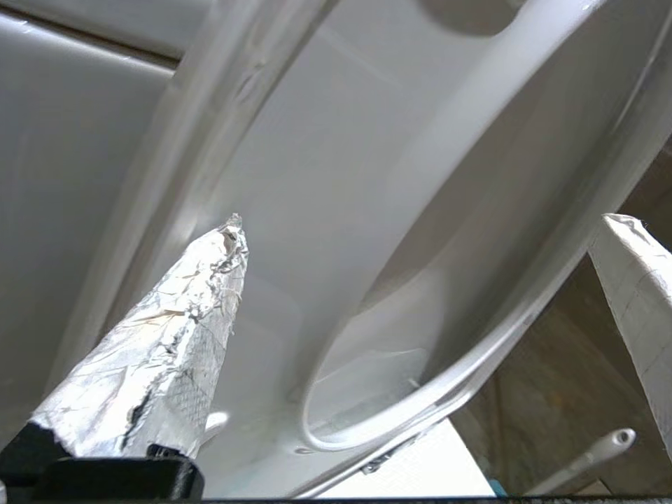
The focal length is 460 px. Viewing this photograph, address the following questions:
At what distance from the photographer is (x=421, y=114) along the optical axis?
5.56 inches

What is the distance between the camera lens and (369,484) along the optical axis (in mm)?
407

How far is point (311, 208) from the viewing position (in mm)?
145

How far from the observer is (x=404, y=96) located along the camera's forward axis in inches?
5.30

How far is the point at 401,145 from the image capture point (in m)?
0.145

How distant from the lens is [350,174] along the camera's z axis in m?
0.143

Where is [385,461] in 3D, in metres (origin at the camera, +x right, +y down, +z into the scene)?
(0.048, 0.200, 0.430)

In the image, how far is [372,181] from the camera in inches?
5.85

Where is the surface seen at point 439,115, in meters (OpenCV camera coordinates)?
(0.033, -0.044, 0.143)

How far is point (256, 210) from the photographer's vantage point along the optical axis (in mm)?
134

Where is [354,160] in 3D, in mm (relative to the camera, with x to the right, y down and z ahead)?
(6, -28, 141)

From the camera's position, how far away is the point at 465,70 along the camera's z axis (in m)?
0.138
